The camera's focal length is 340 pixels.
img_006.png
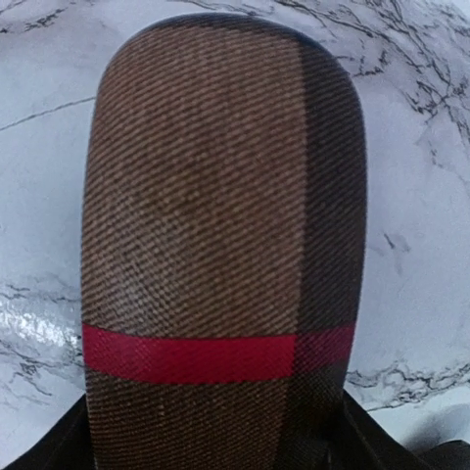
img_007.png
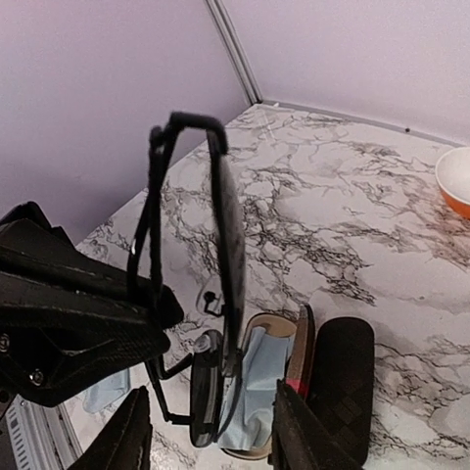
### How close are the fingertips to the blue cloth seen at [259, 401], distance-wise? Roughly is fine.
Around 24 cm.

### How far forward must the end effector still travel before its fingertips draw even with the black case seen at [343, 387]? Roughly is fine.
Around 12 cm.

